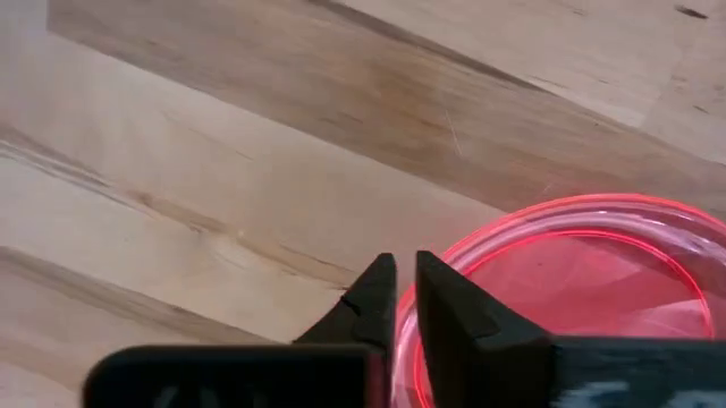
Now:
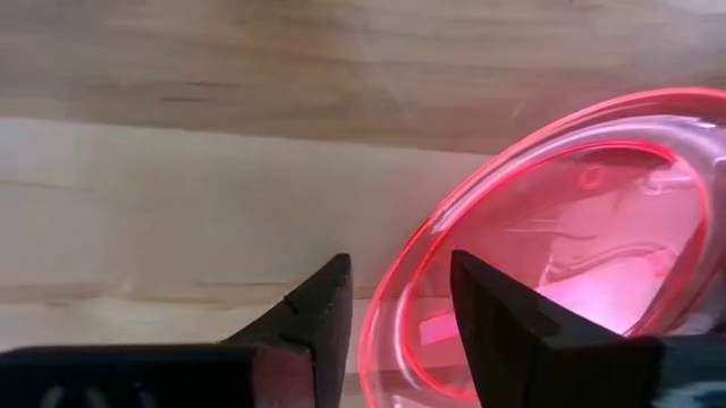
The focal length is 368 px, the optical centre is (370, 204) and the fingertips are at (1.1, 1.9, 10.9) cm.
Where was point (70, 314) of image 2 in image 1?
[198, 240]
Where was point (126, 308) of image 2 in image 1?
[232, 249]
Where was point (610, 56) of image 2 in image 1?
[623, 169]
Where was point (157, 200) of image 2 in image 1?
[286, 178]
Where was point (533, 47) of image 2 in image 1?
[563, 147]
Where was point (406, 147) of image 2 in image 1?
[457, 192]
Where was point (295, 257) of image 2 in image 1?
[354, 248]
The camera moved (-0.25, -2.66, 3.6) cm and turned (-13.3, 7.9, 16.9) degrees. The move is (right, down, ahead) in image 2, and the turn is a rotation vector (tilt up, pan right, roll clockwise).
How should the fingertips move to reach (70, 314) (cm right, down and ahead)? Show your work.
Match in image 1: (198, 240)
Lens distortion: small
With the camera's turn undone = (198, 240) rotated by (13.3, -7.9, -16.9) degrees = (141, 214)
Shift in y = 214 - 314 = -100 px
Pixels from centre = 214 - 204 = 10 px
Depth = (focal length * move down - pixels from centre * move ahead) / shift = (368 * (-2.66) - 10 * 3.6) / (-100) = (-978.88 - 36) / (-100) = -1014.88 / (-100) = 10.1 cm
Right of the camera ~ -8.4 cm
Down from the camera ~ 3.1 cm
From the fingertips = (right, down, depth) - fingertips = (-8.4, 3.1, 10.1) - (1.1, 1.9, 10.9) = (-9.5, 1.2, -0.8) cm
Between the fingers? no
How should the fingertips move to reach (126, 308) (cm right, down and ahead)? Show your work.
Match in image 1: (232, 249)
Lens distortion: small
With the camera's turn undone = (232, 249) rotated by (13.3, -7.9, -16.9) degrees = (181, 212)
Shift in y = 212 - 308 = -96 px
Pixels from centre = 212 - 204 = 8 px
Depth = (focal length * move down - pixels from centre * move ahead) / shift = (368 * (-2.66) - 8 * 3.6) / (-96) = (-978.88 - 28.8) / (-96) = -1007.68 / (-96) = 10.5 cm
Right of the camera = (x - centre x) * depth / focal length = (126 - 370) * 10.5 / 368 = -7.0 cm
Down from the camera = (y - centre y) * depth / focal length = (308 - 204) * 10.5 / 368 = 3.0 cm
From the fingertips = (right, down, depth) - fingertips = (-7.0, 3.0, 10.5) - (1.1, 1.9, 10.9) = (-8.1, 1.1, -0.4) cm
Between the fingers? no
